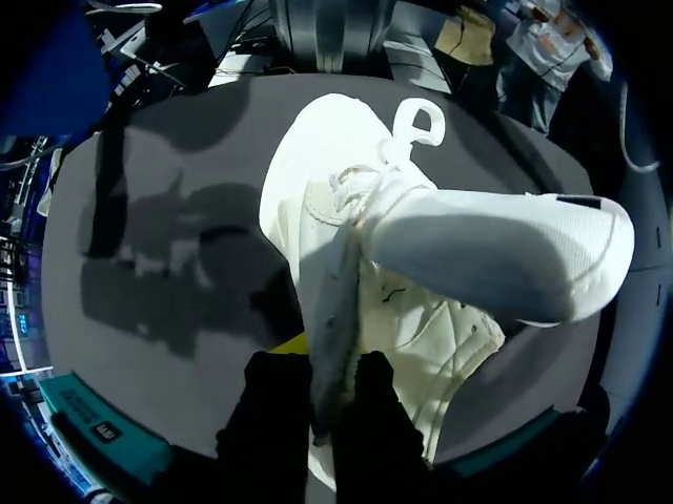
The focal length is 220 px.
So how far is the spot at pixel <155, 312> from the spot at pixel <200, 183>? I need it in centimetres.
approximately 17.9 cm
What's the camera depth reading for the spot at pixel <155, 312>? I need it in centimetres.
approximately 21.6 cm
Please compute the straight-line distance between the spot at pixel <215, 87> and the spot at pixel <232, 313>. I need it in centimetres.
approximately 35.9 cm
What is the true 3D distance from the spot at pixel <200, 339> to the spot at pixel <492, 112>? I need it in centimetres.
approximately 58.4 cm
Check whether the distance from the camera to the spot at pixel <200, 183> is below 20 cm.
no
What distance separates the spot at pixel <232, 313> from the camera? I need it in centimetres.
approximately 22.0 cm
